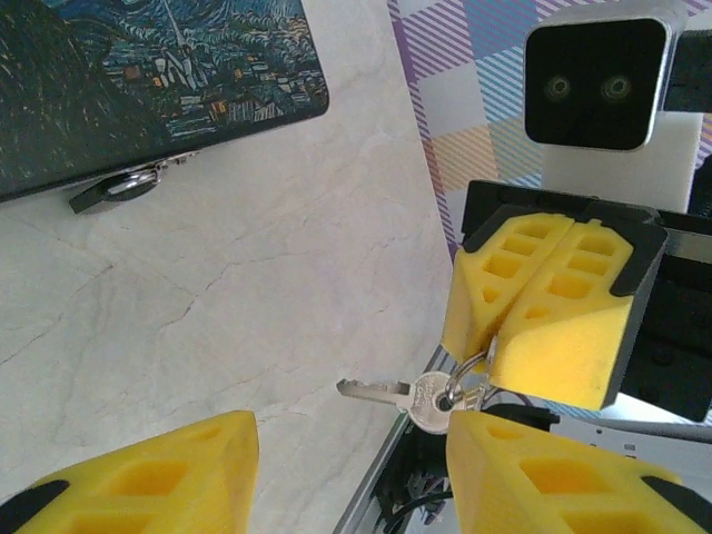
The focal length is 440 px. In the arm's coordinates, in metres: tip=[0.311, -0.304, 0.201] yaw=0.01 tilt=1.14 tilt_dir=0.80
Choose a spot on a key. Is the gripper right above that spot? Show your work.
Key: pixel (421, 397)
Spot straight below the gripper: (2, 407)
Offset right in the picture ≈ 0.035 m
Offset up in the picture ≈ 0.007 m
Picture right, in the arm's axes = (cos(yaw), sin(yaw)) = (cos(0.01), sin(0.01)) = (1.000, 0.010)
Picture up, in the arm's axes = (-sin(yaw), cos(yaw)) = (-0.010, 1.000)
Move = offset right * picture right + offset up * picture up = 0.035 * (1.000, 0.010) + 0.007 * (-0.010, 1.000) = (0.035, 0.007) m
New position = tip + move = (0.311, -0.304) + (0.035, 0.007) = (0.346, -0.297) m
Distance to move = sqrt(0.035^2 + 0.007^2) = 0.036 m
Lined up (within 0.02 m)? 0.036 >= 0.02, so no
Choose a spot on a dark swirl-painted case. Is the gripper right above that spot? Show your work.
Dark swirl-painted case: pixel (115, 83)
Spot straight below the gripper: (2, 407)
Offset right in the picture ≈ -0.016 m (measured parallel to the ground, though from here the point appears right of the landing spot)
Offset up in the picture ≈ 0.114 m
Picture right, in the arm's axes = (cos(yaw), sin(yaw)) = (cos(0.01), sin(0.01)) = (1.000, 0.010)
Picture up, in the arm's axes = (-sin(yaw), cos(yaw)) = (-0.010, 1.000)
Move = offset right * picture right + offset up * picture up = -0.016 * (1.000, 0.010) + 0.114 * (-0.010, 1.000) = (-0.017, 0.114) m
New position = tip + move = (0.311, -0.304) + (-0.017, 0.114) = (0.294, -0.190) m
Distance to move = sqrt((-0.017)^2 + 0.114^2) = 0.115 m
Lined up (within 0.02 m)? 0.115 >= 0.02, so no
